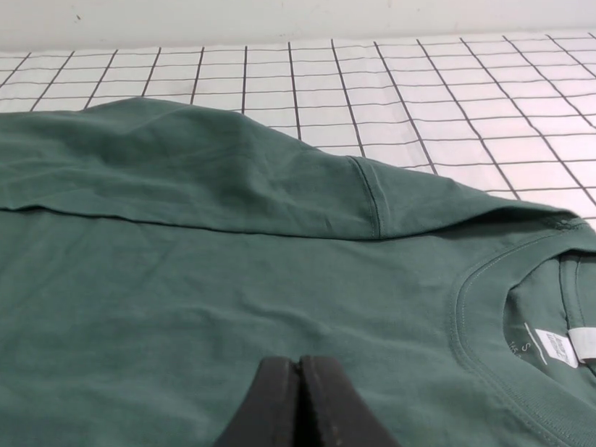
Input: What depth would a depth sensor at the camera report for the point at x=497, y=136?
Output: ~54.7 cm
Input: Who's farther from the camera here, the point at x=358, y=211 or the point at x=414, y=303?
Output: the point at x=358, y=211
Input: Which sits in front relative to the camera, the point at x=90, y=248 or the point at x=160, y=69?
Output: the point at x=90, y=248
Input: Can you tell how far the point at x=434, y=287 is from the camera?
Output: ~38.2 cm
